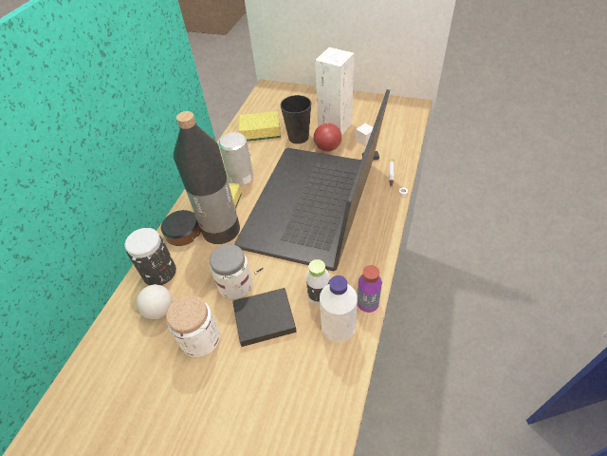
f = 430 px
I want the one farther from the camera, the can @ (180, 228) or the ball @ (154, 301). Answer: The can.
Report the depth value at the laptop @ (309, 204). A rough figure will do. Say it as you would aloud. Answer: One thousand thirteen millimetres.
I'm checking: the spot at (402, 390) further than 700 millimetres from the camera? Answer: Yes.
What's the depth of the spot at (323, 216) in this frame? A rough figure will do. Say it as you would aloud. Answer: Nine hundred eighty-seven millimetres.
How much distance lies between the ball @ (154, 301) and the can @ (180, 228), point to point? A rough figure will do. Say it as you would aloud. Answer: Two hundred three millimetres.
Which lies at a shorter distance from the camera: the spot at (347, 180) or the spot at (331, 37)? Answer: The spot at (347, 180).
